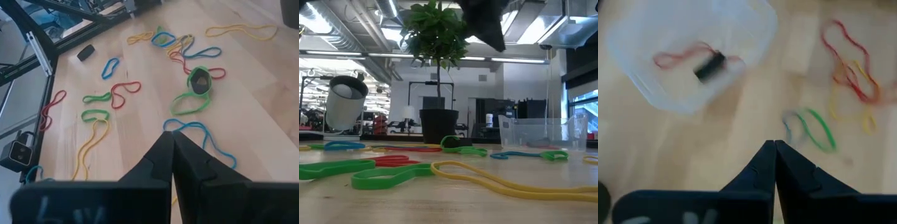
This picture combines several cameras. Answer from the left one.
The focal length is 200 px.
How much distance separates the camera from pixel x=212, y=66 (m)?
Approx. 0.391 m.
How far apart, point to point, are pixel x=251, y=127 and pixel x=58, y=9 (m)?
Approx. 0.628 m.
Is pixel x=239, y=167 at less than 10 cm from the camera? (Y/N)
N.
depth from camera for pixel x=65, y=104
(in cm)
Approx. 50.4 cm.
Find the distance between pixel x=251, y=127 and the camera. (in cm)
Approx. 28.7 cm.
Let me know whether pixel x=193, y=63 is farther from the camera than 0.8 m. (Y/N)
N.
